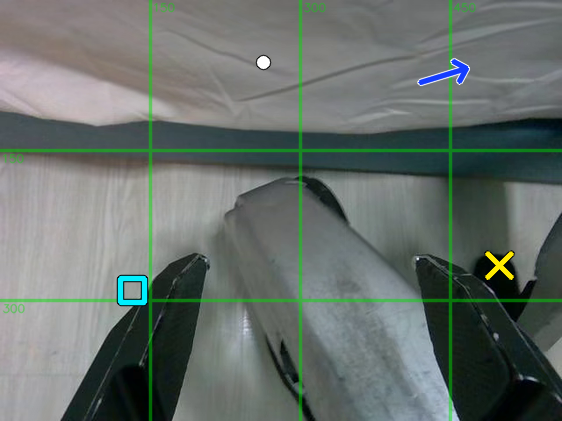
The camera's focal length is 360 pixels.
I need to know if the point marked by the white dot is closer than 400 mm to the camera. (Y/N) Y
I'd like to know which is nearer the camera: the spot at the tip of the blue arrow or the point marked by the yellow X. spot at the tip of the blue arrow
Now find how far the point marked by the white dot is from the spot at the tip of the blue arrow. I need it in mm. 144
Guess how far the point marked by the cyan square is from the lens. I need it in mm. 502
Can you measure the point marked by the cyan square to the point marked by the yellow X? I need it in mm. 546
